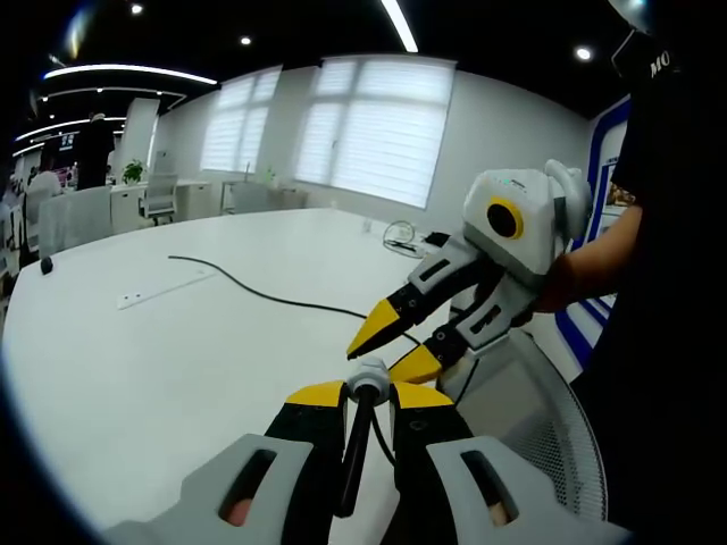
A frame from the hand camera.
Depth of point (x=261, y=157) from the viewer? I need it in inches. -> 117.4
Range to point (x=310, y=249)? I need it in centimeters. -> 90.6
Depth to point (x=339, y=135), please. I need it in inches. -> 98.3
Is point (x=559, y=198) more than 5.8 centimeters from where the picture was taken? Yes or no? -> Yes
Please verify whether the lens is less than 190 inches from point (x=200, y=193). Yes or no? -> Yes
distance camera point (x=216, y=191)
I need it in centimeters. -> 302.8
